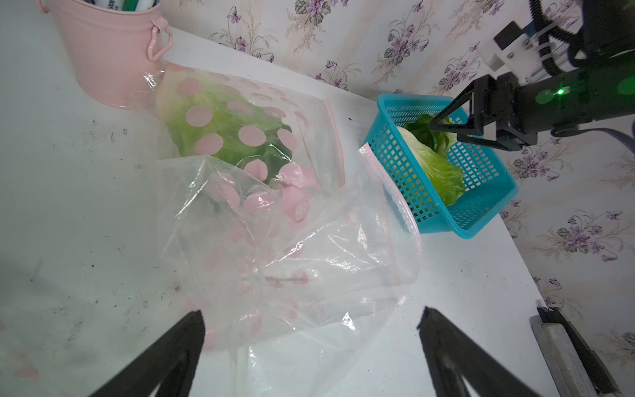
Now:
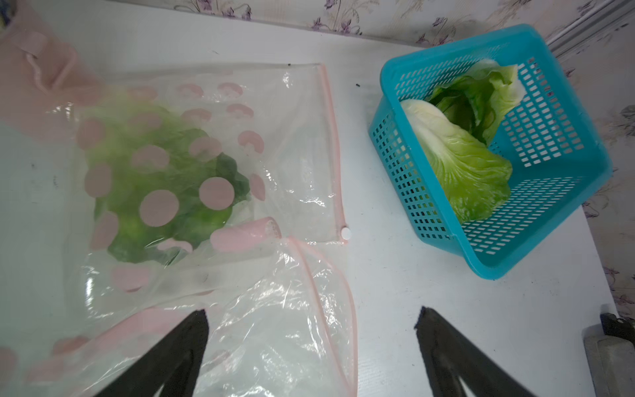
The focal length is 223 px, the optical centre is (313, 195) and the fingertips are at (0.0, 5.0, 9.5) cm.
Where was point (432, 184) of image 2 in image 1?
[421, 173]
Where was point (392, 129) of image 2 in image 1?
[386, 137]
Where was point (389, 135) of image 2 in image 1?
[381, 143]
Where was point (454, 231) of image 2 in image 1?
[440, 204]
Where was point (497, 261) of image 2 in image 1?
[466, 228]
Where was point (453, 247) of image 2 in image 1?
[438, 222]
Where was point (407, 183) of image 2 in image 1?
[402, 176]
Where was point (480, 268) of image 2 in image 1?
[458, 229]
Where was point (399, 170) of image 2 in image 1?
[394, 166]
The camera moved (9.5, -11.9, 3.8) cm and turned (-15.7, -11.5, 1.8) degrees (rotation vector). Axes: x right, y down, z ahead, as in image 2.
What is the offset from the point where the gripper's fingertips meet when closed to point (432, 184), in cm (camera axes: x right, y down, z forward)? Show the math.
Match in image 1: (421, 173)
Lens distortion: small
Without the rotation = (421, 173) rotated by (15.7, 11.5, -1.8) degrees = (493, 95)
Shift in y = 95 − 184 = -89 px
Pixels from centre = 95 − 195 = -100 px
Depth = (focal length × move down − pixels from centre × move ahead) ÷ shift = (223 × (-11.9) − (-100) × 3.8) ÷ (-89) = (-2653.7 − (-380)) ÷ (-89) = -2273.7 ÷ (-89) = 25.5 cm
Right of the camera = (x − centre x) × depth ÷ focal length = (432 − 313) × 25.5 ÷ 223 = 13.6 cm
Down from the camera = (y − centre y) × depth ÷ focal length = (184 − 195) × 25.5 ÷ 223 = -1.3 cm
From the fingertips = (right, down, depth) − fingertips = (13.6, -1.3, 25.5) − (0.0, 5.0, 9.5) = (13.6, -6.3, 16.0) cm
Would closing now pinch that exact spot? no
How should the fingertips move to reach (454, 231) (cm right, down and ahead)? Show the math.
Match in image 1: (440, 204)
Lens distortion: small
Without the rotation = (440, 204) rotated by (15.7, 11.5, -1.8) degrees = (513, 133)
Shift in y = 133 − 231 = -98 px
Pixels from centre = 133 − 195 = -62 px
Depth = (focal length × move down − pixels from centre × move ahead) ÷ shift = (223 × (-11.9) − (-62) × 3.8) ÷ (-98) = (-2653.7 − (-235.6)) ÷ (-98) = -2418.1 ÷ (-98) = 24.7 cm
Right of the camera ≈ 15.7 cm
Down from the camera ≈ 3.8 cm
From the fingertips = (right, down, depth) − fingertips = (15.7, 3.8, 24.7) − (0.0, 5.0, 9.5) = (15.7, -1.2, 15.2) cm
Would closing now pinch that exact spot? no
